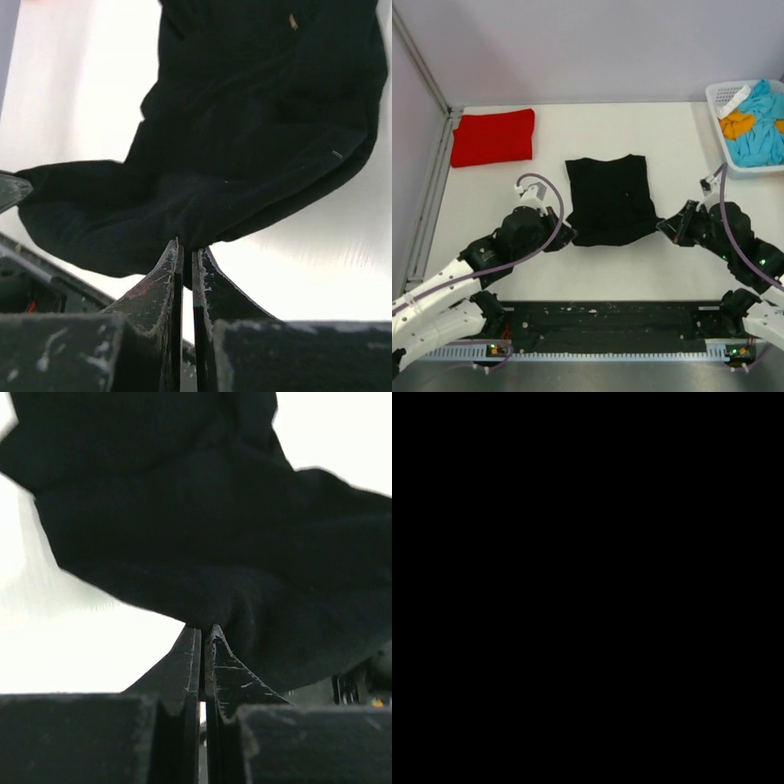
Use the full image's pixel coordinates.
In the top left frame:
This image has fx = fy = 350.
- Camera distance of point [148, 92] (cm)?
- 41.5 cm
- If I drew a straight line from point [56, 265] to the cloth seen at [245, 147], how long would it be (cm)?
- 35.7 cm
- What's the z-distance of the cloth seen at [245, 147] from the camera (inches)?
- 11.9 in
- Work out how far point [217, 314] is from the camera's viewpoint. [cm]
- 7.4 cm
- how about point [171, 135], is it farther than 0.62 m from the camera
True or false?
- False
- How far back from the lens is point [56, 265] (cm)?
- 51.7 cm
